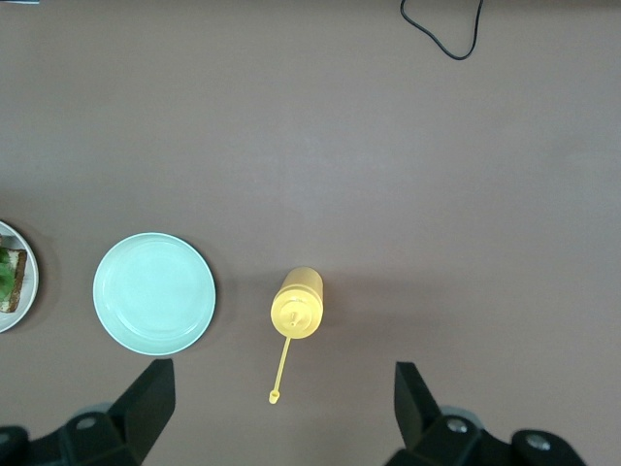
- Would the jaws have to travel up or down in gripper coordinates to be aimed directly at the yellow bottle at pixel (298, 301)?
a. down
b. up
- a
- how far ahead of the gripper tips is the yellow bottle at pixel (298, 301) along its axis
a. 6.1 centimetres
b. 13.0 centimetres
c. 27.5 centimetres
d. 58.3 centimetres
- c
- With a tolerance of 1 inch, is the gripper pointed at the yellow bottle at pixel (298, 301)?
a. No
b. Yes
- a
